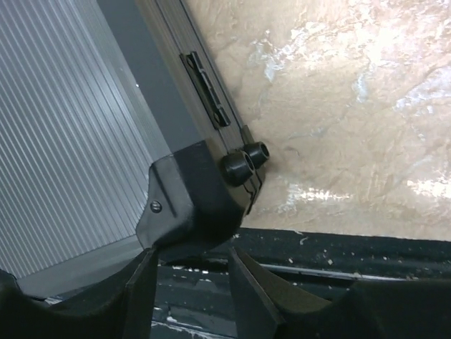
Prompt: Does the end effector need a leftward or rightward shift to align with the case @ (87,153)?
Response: left

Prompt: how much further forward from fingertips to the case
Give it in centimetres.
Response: about 3.6 cm

